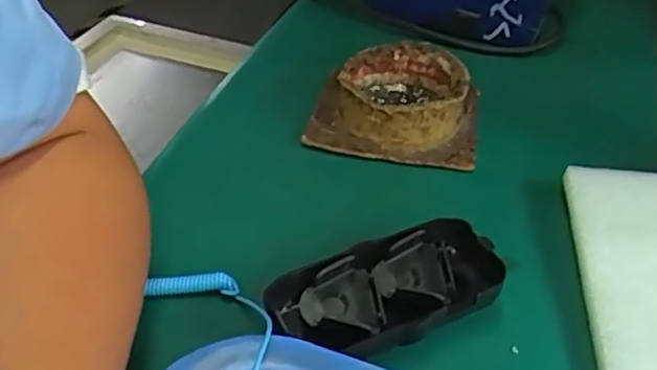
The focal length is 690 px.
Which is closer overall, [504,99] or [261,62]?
[261,62]

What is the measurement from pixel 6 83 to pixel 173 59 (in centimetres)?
76.9

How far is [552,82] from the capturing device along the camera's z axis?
22.55 inches

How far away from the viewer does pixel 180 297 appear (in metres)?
0.34

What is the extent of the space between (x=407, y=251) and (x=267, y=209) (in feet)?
0.55

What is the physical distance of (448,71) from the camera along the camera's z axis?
0.47 m

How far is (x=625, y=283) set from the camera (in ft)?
1.11

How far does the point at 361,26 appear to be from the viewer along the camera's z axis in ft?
1.88

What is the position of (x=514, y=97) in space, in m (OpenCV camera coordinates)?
(0.155, -0.073, 0.574)

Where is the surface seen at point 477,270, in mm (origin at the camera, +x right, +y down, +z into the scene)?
(75, 43, 348)

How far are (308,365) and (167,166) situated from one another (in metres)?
0.27

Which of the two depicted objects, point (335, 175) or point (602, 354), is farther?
point (335, 175)

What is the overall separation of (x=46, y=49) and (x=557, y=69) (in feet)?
1.35

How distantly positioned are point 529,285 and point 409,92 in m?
0.19

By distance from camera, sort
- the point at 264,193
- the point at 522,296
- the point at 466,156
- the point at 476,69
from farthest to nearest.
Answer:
1. the point at 476,69
2. the point at 264,193
3. the point at 466,156
4. the point at 522,296

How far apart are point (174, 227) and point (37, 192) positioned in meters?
0.21

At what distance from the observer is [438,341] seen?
0.32m

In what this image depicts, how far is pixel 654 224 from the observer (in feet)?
1.22

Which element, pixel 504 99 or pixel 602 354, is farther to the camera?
pixel 504 99

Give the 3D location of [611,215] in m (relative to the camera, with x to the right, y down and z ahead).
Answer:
(0.154, 0.017, 0.374)

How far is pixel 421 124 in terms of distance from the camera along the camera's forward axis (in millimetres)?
425

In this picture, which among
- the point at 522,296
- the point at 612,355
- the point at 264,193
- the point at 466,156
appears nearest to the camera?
the point at 612,355
